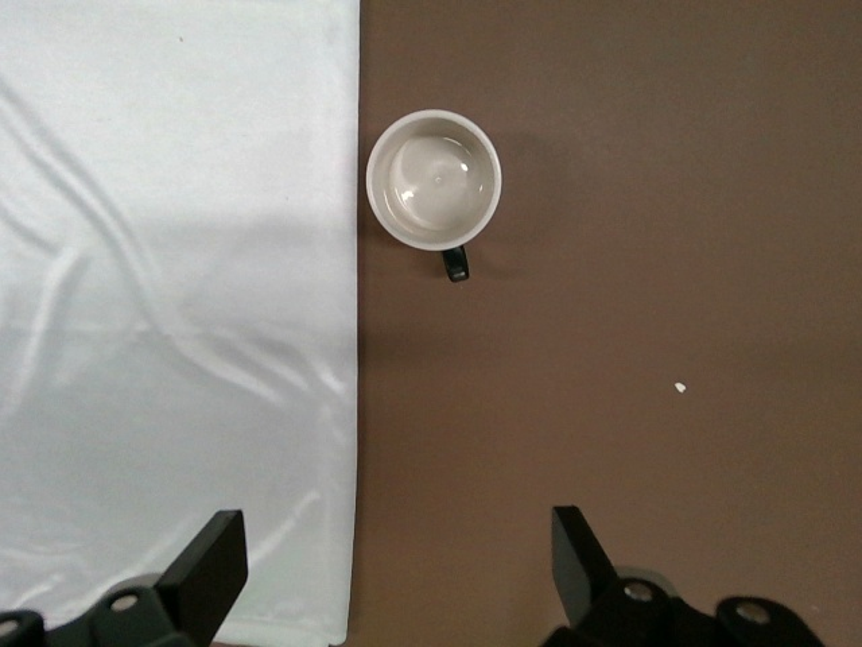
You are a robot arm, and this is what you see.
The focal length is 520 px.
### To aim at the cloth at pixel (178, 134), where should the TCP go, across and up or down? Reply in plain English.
The move is 20.4 cm left and 18.9 cm up.

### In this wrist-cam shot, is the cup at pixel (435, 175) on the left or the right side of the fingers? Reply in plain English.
Right, no doubt.

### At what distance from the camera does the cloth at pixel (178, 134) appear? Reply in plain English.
44.1 cm from the camera.

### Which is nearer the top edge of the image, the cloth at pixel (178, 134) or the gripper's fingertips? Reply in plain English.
The cloth at pixel (178, 134) is nearer the top of the image than the gripper's fingertips.

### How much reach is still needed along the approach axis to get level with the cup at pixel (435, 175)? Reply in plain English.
29.4 cm along the approach axis.

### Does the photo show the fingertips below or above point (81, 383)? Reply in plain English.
In the photo, the fingertips are below point (81, 383).

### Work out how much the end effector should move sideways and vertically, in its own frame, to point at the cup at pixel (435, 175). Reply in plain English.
Aligning the claw with the cup at pixel (435, 175) in the end effector's frame takes 1.5 cm right and 15.3 cm up.

